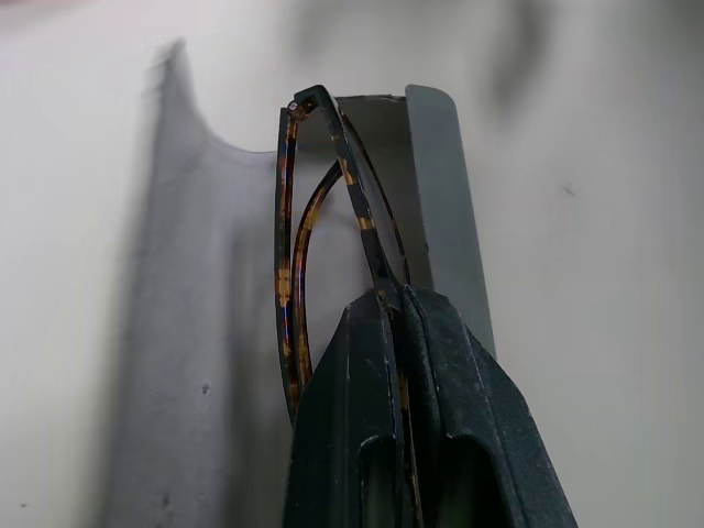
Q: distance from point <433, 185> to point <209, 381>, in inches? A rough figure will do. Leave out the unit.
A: 4
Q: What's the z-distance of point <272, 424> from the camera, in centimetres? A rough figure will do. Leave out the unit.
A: 13
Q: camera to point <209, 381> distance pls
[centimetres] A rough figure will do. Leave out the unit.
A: 14
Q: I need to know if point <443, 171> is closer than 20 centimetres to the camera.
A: Yes.
